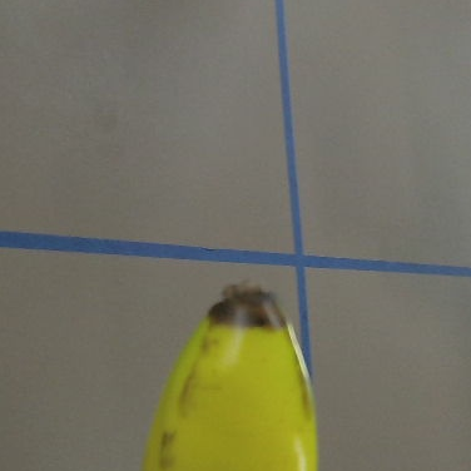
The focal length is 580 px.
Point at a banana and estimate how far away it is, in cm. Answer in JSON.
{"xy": [229, 469], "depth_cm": 11.4}
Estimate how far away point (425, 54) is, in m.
0.639
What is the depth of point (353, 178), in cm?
54.4
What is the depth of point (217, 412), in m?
0.116
